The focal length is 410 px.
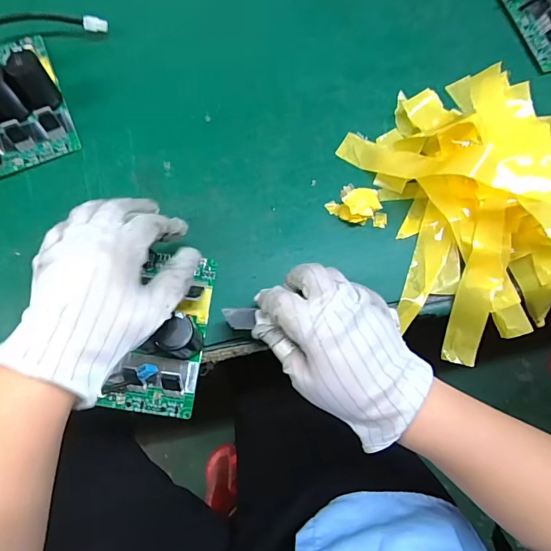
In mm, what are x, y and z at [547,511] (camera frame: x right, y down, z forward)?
(181, 157, 272)

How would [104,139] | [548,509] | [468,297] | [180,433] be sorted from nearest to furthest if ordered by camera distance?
[548,509]
[468,297]
[104,139]
[180,433]

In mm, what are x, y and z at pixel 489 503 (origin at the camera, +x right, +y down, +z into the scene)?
(154, 164, 292)

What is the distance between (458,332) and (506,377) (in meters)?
0.86

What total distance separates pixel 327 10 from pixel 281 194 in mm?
226

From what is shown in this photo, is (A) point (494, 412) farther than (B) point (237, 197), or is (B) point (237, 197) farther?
(B) point (237, 197)

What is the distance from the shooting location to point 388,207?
0.39m

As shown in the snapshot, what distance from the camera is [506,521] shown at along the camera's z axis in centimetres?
29.3

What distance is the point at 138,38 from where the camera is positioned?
443mm

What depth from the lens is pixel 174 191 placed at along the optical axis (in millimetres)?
385

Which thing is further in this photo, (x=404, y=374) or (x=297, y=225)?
(x=297, y=225)

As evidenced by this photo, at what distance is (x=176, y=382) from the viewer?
30.6cm

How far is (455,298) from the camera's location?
0.36 m

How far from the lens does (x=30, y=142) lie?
389mm

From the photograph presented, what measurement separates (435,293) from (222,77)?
0.987ft

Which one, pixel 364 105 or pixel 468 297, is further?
pixel 364 105

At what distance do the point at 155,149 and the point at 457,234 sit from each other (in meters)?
0.29

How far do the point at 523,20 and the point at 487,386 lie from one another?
35.40 inches

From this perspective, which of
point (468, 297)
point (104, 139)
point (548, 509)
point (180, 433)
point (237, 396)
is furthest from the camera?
point (180, 433)

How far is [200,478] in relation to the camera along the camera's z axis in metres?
0.95

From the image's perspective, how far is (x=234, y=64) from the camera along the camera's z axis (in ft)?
1.41

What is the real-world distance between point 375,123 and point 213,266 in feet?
0.70

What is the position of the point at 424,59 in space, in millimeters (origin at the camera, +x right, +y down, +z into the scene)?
(151, -219, 430)
